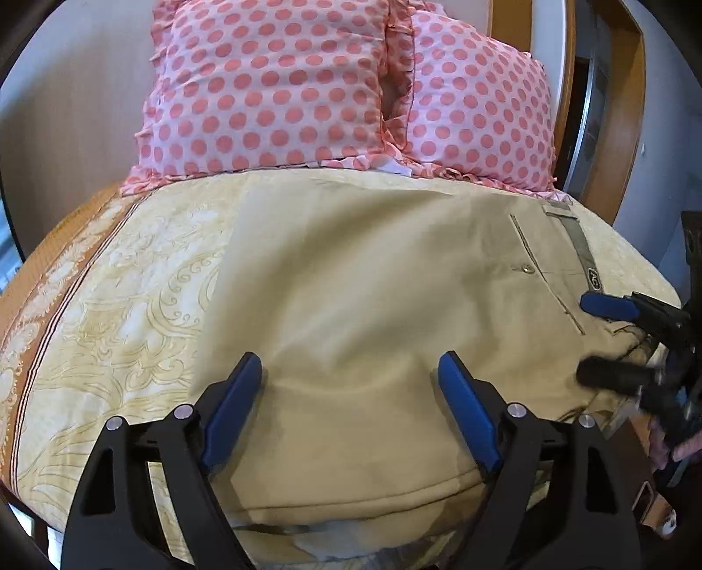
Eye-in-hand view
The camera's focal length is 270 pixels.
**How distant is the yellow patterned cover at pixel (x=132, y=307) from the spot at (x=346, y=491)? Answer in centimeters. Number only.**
16.9

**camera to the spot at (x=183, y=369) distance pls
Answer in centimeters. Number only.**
11.4

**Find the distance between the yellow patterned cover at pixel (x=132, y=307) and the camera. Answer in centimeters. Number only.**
13.9

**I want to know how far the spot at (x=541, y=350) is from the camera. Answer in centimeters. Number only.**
12.4

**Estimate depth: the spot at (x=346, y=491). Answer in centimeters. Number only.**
7.6

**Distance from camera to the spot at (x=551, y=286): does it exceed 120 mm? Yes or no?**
Yes

